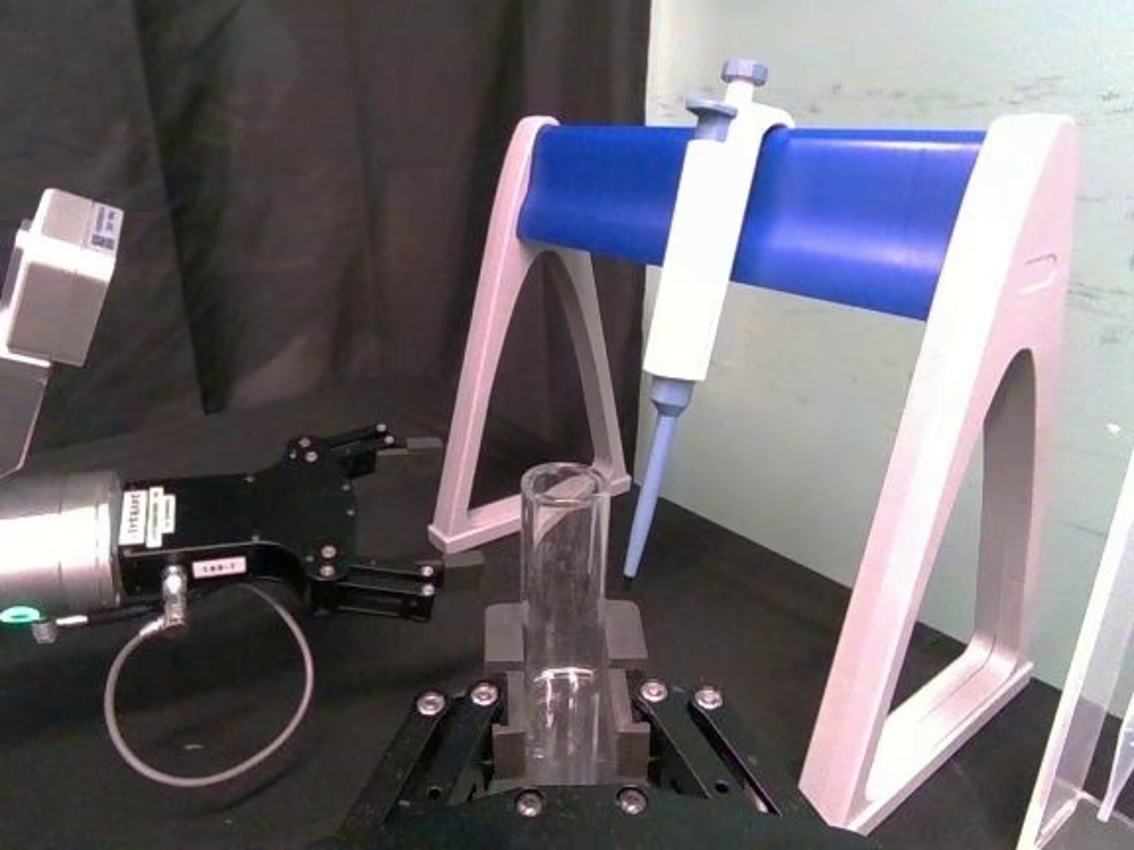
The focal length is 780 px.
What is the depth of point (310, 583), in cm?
32.0
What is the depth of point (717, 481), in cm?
93.9
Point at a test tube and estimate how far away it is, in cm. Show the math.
Pixel: (564, 494)
Endpoints: (524, 624), (603, 623)
Size in pixels = √((603 − 524)² + (624 − 623)²) = 79 px
Physical size ≈ 1.5 cm
Distance from the camera = focal length × physical size / size in pixels = 780 × 1.5 / 79 = 14.8 cm
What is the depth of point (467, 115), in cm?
79.2
